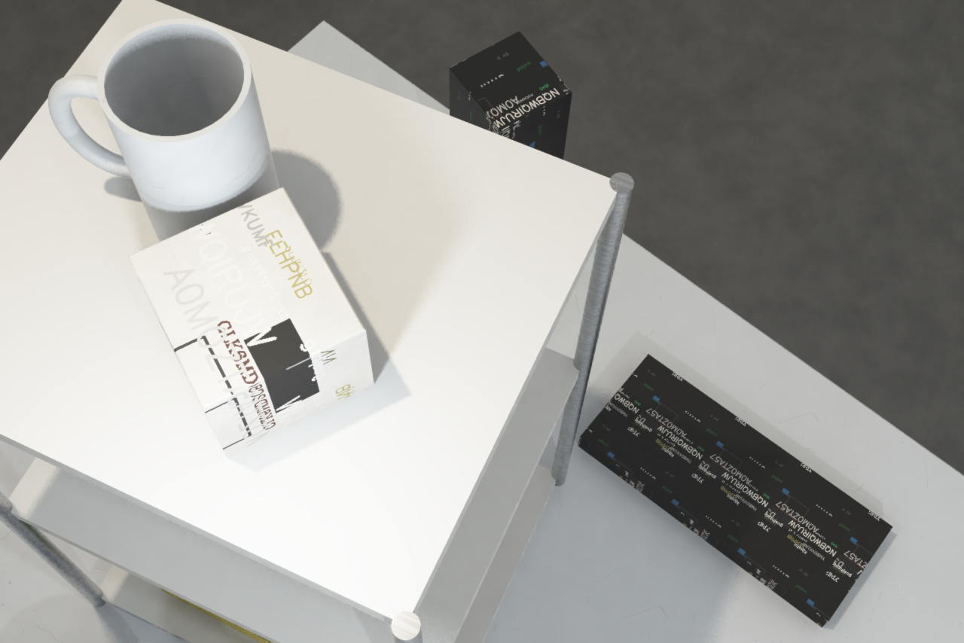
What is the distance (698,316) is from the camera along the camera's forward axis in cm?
112.4

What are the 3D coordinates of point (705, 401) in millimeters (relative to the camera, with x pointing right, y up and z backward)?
(190, -68, -1062)

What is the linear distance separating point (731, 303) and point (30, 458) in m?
1.093

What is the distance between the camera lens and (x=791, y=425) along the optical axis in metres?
1.078

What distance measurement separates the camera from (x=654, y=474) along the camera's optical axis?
3.387 ft

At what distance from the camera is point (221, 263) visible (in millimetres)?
548

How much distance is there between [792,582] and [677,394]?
0.594 feet

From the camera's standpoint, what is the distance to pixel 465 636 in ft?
3.214

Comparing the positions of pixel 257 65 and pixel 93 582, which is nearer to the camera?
pixel 257 65

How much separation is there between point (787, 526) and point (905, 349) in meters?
0.882

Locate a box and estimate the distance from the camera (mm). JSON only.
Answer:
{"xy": [255, 319], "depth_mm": 536}

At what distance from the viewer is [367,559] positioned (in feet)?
1.808

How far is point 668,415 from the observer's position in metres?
1.056

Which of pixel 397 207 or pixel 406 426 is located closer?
pixel 406 426

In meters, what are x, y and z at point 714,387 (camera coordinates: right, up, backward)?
(0.204, -0.058, -1.093)

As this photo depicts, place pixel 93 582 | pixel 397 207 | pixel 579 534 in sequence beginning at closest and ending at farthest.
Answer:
1. pixel 397 207
2. pixel 93 582
3. pixel 579 534

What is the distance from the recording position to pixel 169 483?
1.855 ft

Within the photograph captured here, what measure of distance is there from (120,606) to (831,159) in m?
1.362
